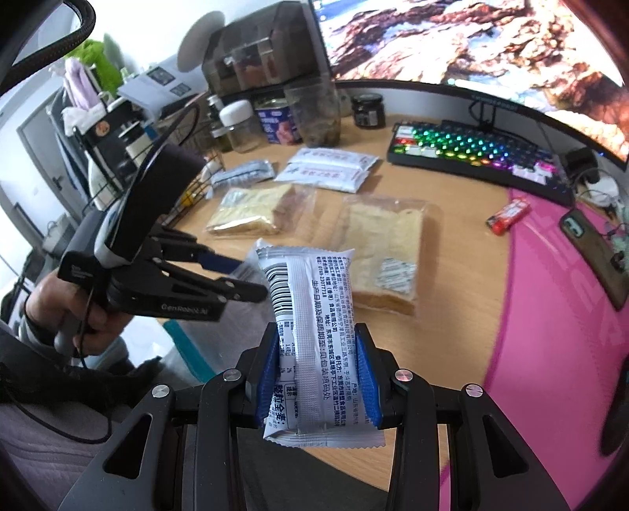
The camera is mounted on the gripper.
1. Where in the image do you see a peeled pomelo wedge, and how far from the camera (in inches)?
I can't tell, because I don't see any peeled pomelo wedge.
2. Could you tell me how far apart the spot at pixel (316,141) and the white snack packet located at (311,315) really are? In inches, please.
13.9 inches
